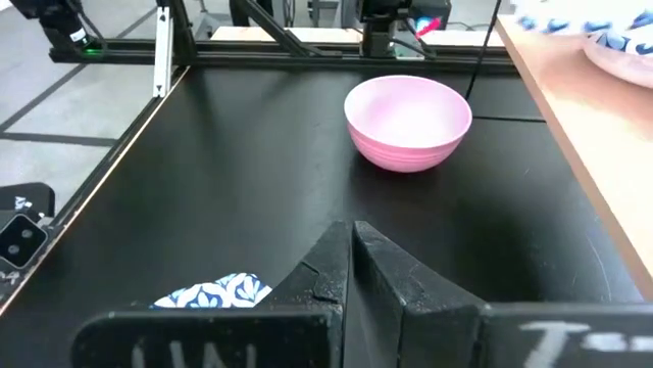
Along the camera's viewing axis, the pink bowl at (409, 121) is 46.4 cm out.
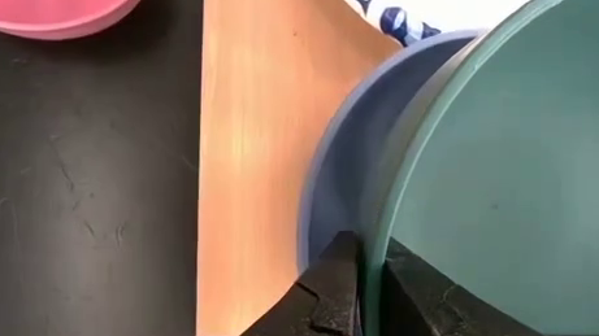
Along the camera's viewing axis, point (369, 13) is 16.2 cm out.
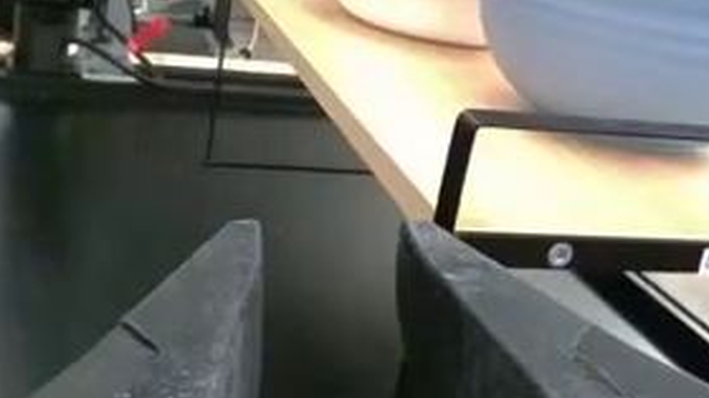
Along the camera's viewing axis, point (631, 72) is 29.6 cm out.
